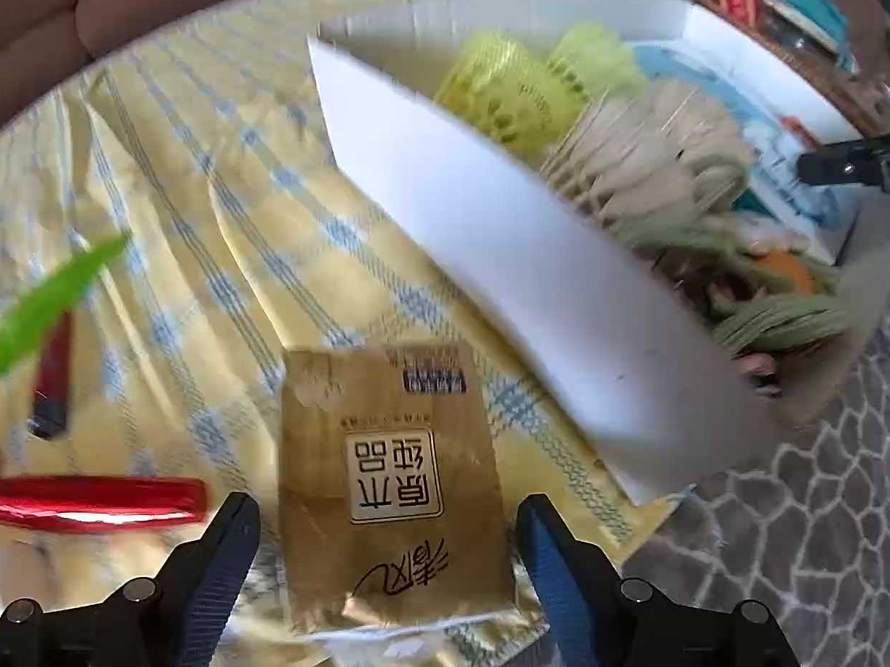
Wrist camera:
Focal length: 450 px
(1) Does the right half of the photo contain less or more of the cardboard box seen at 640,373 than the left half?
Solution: more
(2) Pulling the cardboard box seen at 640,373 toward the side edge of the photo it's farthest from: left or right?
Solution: left
